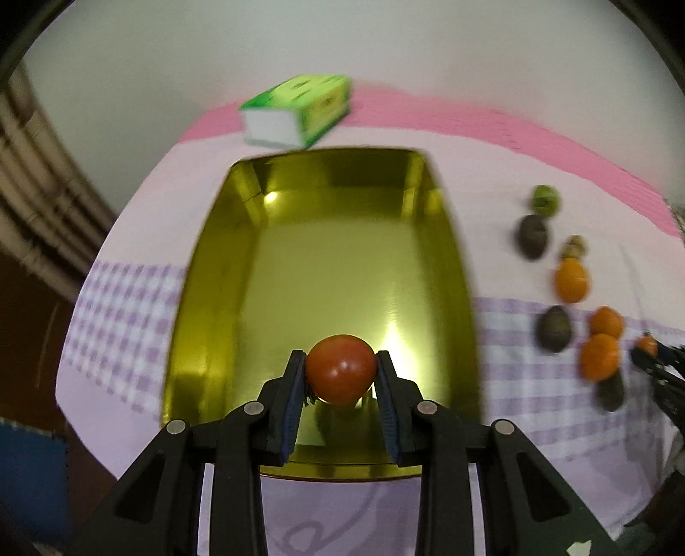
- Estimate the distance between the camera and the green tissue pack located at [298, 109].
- 9.5 in
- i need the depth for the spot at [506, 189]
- 9.6 in
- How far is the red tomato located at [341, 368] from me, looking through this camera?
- 4.0 in
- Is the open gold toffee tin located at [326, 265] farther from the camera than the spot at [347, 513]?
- yep
